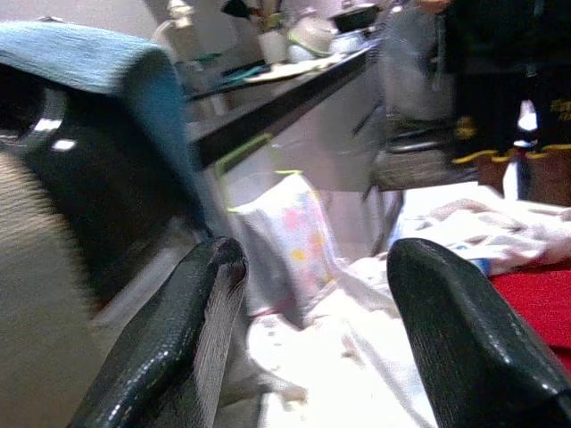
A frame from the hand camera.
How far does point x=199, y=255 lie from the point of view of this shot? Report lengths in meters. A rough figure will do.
0.08 meters
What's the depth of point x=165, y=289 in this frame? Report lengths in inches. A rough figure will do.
3 inches
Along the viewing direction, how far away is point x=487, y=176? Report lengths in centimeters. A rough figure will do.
94 centimeters
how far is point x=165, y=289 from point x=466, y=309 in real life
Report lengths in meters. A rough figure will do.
0.06 meters
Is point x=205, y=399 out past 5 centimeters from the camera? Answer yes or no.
yes
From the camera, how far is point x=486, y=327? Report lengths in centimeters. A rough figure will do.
6 centimeters
